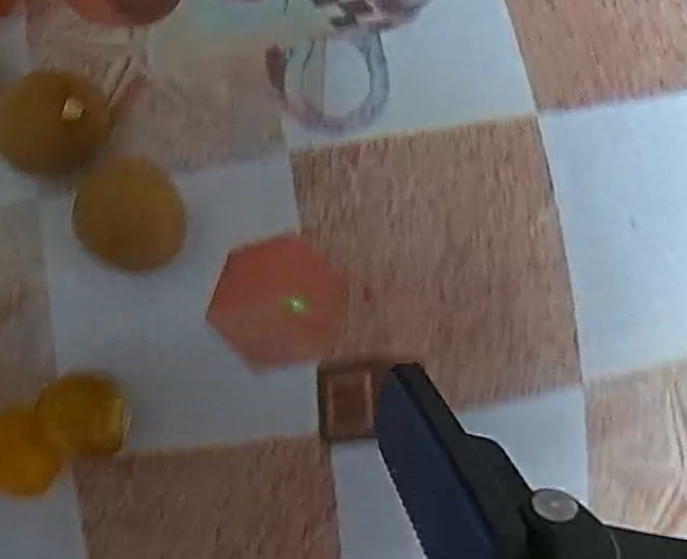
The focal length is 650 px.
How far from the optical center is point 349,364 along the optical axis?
152 millimetres

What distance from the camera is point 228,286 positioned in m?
0.152

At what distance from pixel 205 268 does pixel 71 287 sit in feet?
0.113

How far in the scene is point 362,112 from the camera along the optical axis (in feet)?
0.505

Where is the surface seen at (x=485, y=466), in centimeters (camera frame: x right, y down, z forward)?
(2.1, 2.7, 9.0)

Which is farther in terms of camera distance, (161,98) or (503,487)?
(161,98)

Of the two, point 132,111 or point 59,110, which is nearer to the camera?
point 59,110

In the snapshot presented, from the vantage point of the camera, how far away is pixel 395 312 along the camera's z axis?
153 millimetres

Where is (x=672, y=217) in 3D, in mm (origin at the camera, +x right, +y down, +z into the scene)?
(88, -13, 156)

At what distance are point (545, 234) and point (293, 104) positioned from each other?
0.069 m

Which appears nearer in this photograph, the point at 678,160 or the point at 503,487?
the point at 503,487

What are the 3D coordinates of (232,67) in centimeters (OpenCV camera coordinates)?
(-2.6, -5.2, 15.3)

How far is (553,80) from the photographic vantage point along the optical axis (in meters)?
0.156

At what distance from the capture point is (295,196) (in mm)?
153

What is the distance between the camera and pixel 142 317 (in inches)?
5.93

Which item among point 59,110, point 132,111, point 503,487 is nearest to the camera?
point 503,487

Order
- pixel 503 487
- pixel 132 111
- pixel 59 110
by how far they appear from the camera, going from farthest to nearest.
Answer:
pixel 132 111, pixel 59 110, pixel 503 487

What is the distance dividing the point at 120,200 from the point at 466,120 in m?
0.084

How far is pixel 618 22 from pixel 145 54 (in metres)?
0.128

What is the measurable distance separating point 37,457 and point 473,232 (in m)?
0.115

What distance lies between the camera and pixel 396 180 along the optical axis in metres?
0.154

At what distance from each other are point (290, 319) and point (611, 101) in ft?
0.326

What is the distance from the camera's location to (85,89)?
5.33 inches
